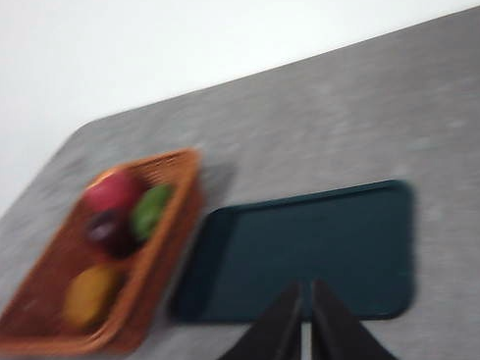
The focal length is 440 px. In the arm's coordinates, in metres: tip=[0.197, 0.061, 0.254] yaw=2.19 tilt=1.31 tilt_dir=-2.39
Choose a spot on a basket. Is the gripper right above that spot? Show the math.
Basket: at (154, 250)
Where the gripper would land: below the picture
Offset right in the picture ~ -0.252 m
Offset up in the picture ~ 0.252 m
Picture right, in the arm's axes = (cos(yaw), sin(yaw)) = (cos(2.19), sin(2.19)) = (-0.580, 0.814)
Picture up, in the arm's axes = (-sin(yaw), cos(yaw)) = (-0.814, -0.580)
Move = offset right * picture right + offset up * picture up = -0.252 * (-0.580, 0.814) + 0.252 * (-0.814, -0.580) = (-0.059, -0.351) m
New position = tip + move = (0.197, 0.061) + (-0.059, -0.351) = (0.138, -0.290) m
Length of the move = sqrt((-0.059)**2 + (-0.351)**2) = 0.356 m
Lined up (within 0.02 m)? 0.356 >= 0.02, so no
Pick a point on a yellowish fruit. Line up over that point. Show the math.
Yellowish fruit: at (91, 293)
Where the gripper would land: below the picture
Offset right in the picture ~ -0.330 m
Offset up in the picture ~ 0.226 m
Picture right, in the arm's axes = (cos(yaw), sin(yaw)) = (cos(2.19), sin(2.19)) = (-0.580, 0.814)
Picture up, in the arm's axes = (-sin(yaw), cos(yaw)) = (-0.814, -0.580)
Move = offset right * picture right + offset up * picture up = -0.330 * (-0.580, 0.814) + 0.226 * (-0.814, -0.580) = (0.007, -0.400) m
New position = tip + move = (0.197, 0.061) + (0.007, -0.400) = (0.204, -0.339) m
Length of the move = sqrt(0.007**2 + (-0.400)**2) = 0.400 m
Lined up before the move (within 0.02 m)? 0.400 >= 0.02, so no
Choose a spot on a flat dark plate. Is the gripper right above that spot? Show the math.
Flat dark plate: at (306, 250)
Where the gripper would land: below the picture
Offset right in the picture ~ -0.103 m
Offset up in the picture ~ 0.247 m
Picture right, in the arm's axes = (cos(yaw), sin(yaw)) = (cos(2.19), sin(2.19)) = (-0.580, 0.814)
Picture up, in the arm's axes = (-sin(yaw), cos(yaw)) = (-0.814, -0.580)
Move = offset right * picture right + offset up * picture up = -0.103 * (-0.580, 0.814) + 0.247 * (-0.814, -0.580) = (-0.141, -0.227) m
New position = tip + move = (0.197, 0.061) + (-0.141, -0.227) = (0.056, -0.166) m
Length of the move = sqrt((-0.141)**2 + (-0.227)**2) = 0.267 m
Lined up (within 0.02 m)? 0.267 >= 0.02, so no
